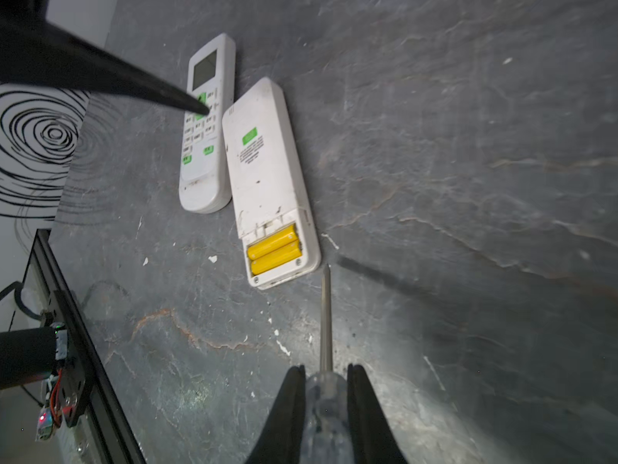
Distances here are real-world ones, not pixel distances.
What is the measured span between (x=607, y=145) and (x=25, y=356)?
0.54 metres

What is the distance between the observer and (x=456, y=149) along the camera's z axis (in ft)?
0.41

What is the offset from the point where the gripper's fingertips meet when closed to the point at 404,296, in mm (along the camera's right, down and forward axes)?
(45, -18, 37)

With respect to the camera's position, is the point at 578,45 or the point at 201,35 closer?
the point at 578,45

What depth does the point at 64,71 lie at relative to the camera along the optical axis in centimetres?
9.9

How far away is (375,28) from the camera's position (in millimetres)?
161

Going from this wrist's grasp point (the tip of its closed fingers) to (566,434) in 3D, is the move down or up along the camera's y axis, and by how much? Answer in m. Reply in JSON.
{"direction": "down", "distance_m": 0.021}

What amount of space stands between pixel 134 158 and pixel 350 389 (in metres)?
0.38

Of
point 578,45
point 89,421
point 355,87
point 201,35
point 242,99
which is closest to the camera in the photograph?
point 578,45

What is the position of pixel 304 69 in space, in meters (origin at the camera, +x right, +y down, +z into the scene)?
(-0.003, -0.113, 0.193)

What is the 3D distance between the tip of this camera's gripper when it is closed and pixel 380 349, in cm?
5.4

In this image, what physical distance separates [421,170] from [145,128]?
1.128 feet

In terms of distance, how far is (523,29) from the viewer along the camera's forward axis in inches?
4.52

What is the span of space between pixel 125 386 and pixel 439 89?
0.38 meters

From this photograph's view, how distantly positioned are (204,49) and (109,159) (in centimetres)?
25.0

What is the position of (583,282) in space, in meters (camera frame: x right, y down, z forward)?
(0.106, 0.018, 0.094)

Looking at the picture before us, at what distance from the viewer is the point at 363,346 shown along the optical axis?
141 mm

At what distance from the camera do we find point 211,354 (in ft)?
0.70

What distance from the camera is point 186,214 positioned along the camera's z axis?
10.26 inches

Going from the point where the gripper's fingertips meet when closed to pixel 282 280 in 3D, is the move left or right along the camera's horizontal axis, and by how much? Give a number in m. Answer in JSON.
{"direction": "left", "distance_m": 0.022}

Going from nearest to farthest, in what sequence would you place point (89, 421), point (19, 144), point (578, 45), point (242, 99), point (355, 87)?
point (578, 45), point (355, 87), point (242, 99), point (89, 421), point (19, 144)

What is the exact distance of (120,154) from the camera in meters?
0.38

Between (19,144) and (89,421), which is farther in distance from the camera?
(19,144)

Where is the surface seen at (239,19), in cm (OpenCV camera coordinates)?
(-6.5, -18.8, 24.9)

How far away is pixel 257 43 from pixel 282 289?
0.651 ft

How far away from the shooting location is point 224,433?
19.4 cm

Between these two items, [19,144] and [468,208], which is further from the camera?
[19,144]
